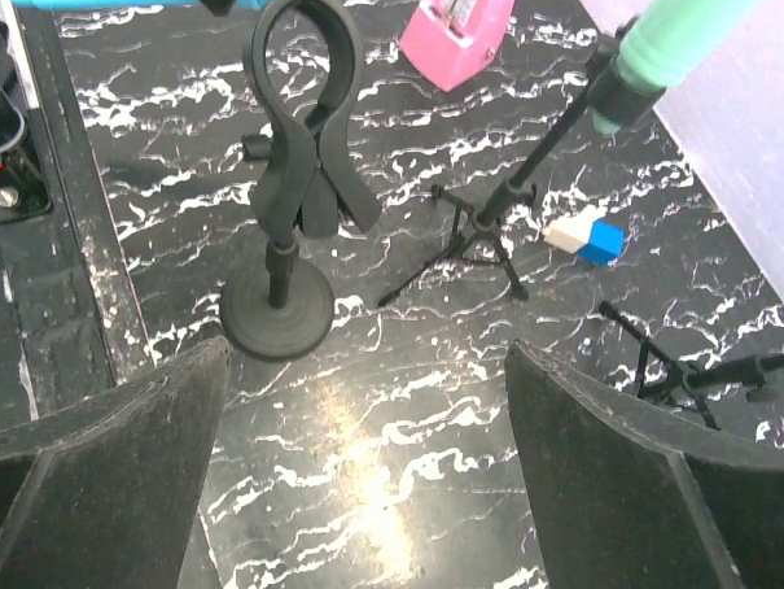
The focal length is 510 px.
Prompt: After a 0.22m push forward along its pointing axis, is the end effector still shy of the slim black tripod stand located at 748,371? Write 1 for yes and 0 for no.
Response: 0

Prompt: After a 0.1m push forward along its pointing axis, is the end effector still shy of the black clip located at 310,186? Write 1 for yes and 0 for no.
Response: 0

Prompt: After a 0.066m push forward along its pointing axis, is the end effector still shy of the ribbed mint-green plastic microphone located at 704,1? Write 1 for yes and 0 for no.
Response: 1

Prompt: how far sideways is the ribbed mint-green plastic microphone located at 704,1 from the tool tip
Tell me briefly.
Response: From here, 0.130m right.

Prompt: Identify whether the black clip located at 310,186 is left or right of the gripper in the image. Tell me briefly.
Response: Should be left.

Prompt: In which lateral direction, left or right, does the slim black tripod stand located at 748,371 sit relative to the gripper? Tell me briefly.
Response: Right, no doubt.

